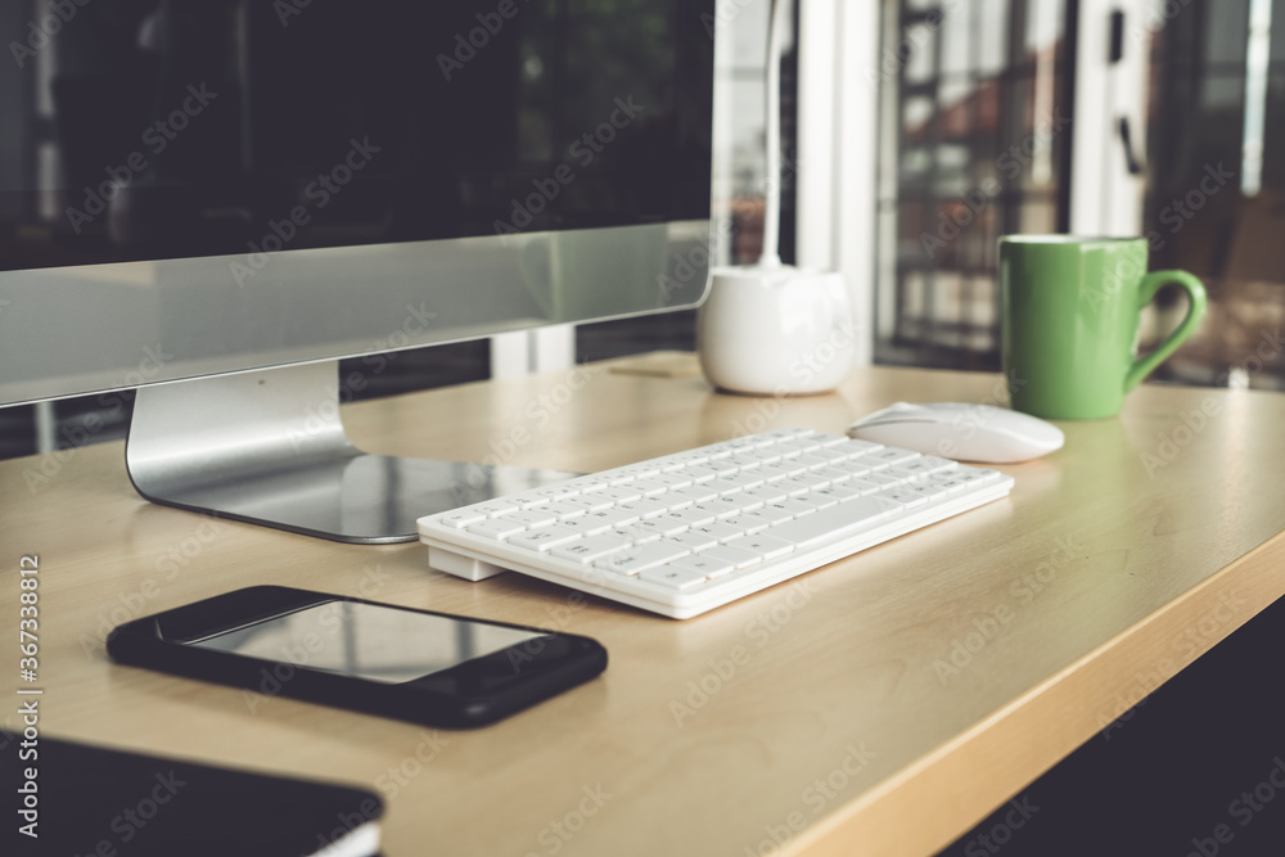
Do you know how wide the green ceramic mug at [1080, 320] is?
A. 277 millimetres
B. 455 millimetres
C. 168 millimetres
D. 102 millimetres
D
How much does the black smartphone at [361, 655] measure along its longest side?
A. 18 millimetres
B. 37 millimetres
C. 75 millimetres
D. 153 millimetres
D
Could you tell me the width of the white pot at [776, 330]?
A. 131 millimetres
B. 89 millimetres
B
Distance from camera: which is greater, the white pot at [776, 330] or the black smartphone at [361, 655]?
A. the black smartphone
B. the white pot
B
